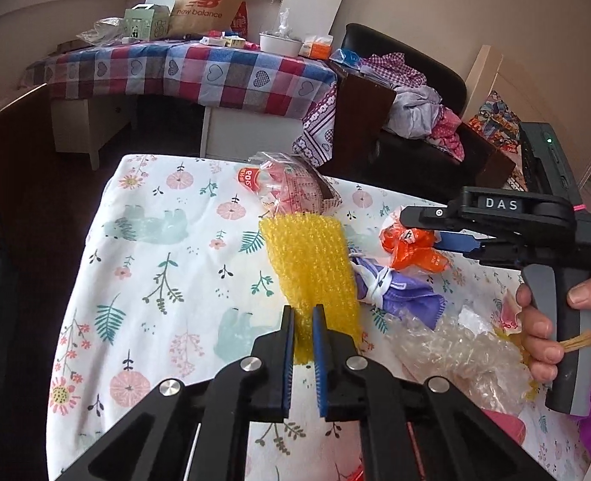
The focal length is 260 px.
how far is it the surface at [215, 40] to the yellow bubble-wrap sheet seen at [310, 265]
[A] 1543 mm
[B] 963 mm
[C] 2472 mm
B
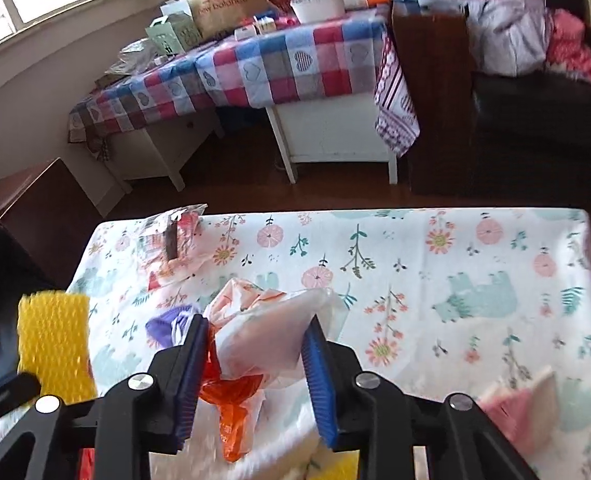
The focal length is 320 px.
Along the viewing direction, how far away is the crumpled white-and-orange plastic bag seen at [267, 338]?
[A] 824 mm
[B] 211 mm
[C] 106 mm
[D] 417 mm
C
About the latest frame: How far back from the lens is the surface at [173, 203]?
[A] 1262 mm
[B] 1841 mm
A
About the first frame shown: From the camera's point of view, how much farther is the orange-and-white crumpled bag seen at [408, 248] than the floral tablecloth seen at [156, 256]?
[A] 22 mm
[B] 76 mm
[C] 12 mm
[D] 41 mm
D
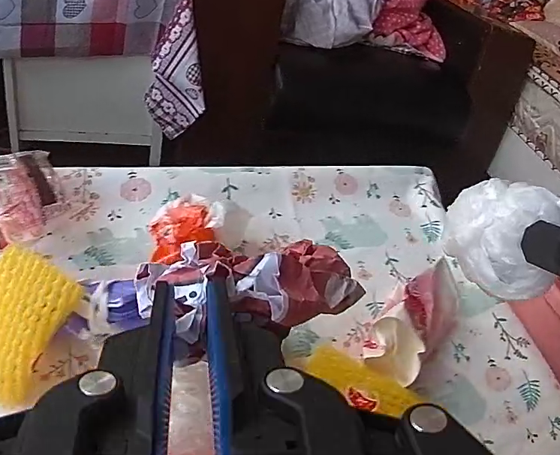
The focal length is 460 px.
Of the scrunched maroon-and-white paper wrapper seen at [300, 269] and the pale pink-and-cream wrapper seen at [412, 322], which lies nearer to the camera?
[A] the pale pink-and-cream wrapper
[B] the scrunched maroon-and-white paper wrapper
B
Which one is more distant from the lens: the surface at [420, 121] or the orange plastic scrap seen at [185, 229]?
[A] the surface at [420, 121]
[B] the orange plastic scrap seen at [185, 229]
A
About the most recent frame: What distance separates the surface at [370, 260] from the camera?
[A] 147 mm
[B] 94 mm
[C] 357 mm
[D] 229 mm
C
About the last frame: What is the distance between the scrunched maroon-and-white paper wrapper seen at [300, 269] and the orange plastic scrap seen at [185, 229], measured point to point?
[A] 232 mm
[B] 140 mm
B
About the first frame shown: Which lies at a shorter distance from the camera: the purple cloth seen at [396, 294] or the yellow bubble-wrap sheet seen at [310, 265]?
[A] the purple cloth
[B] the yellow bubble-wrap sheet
B
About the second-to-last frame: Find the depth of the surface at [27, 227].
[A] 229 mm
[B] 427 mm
B
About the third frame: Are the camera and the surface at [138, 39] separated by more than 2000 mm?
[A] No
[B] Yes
A
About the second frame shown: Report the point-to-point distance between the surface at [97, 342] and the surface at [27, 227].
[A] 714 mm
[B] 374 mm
B
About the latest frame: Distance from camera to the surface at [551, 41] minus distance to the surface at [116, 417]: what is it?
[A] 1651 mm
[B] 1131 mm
B
